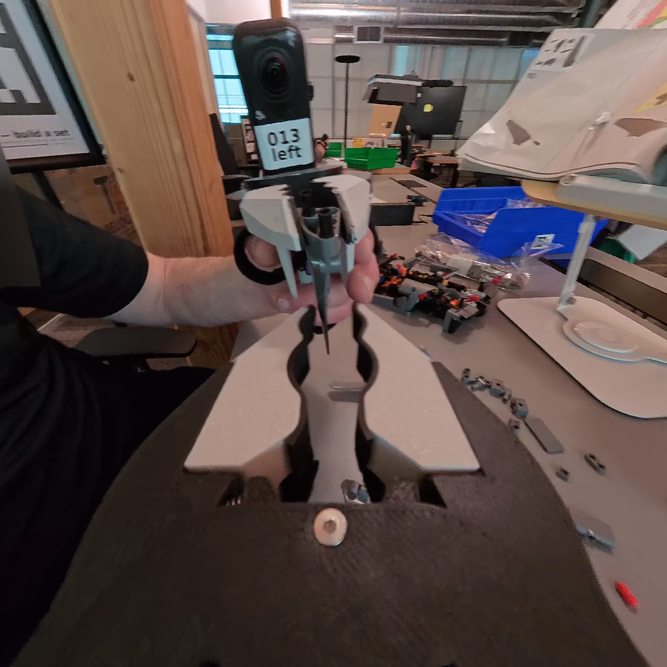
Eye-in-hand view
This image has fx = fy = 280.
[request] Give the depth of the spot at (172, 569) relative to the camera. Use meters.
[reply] 0.044 meters
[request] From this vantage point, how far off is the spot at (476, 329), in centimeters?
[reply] 38.5 centimeters
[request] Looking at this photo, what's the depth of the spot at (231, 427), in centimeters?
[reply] 7.1 centimeters
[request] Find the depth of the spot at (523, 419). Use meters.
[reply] 0.266 meters
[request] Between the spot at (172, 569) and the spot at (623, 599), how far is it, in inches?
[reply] 10.1 inches
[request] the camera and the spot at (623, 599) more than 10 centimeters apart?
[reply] yep
